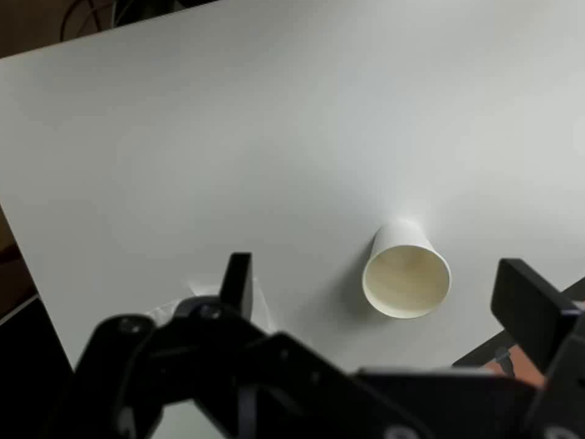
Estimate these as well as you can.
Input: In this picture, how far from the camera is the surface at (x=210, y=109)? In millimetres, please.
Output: 540mm
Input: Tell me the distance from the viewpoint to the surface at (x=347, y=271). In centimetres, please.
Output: 58.9cm
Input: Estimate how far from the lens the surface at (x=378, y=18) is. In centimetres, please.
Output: 47.6cm
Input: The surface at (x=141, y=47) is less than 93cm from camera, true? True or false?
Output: True
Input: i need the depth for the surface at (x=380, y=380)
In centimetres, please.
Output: 9.2cm
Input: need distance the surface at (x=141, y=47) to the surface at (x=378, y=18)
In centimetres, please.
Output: 27.1cm
